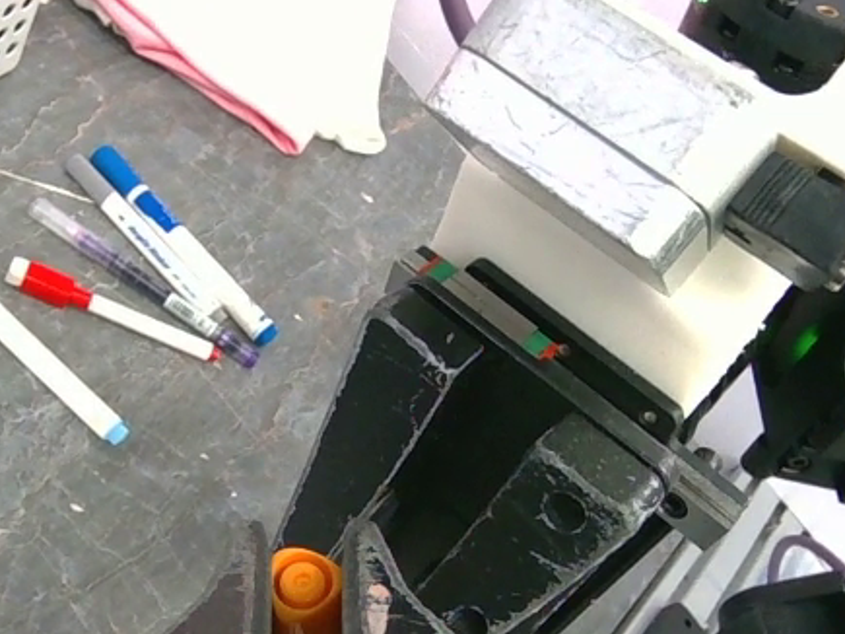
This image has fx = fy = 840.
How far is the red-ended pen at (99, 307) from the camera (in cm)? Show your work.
True span ≈ 11.0 cm
Edge pixels: (10, 268), (216, 359)
Span in pixels = sqrt((216 - 10)^2 + (359 - 268)^2) = 225 px
Distance from the camera = focal length * true span / span in pixels = 840 * 11.0 / 225 = 41.1 cm
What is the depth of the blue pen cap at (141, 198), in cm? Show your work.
True span ≈ 6.0 cm
Edge pixels: (97, 149), (170, 230)
Span in pixels = sqrt((170 - 97)^2 + (230 - 149)^2) = 109 px
Distance from the camera = focal length * true span / span in pixels = 840 * 6.0 / 109 = 46.2 cm
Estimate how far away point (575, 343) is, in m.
0.15
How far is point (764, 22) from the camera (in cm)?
15.5
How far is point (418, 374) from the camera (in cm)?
15.1
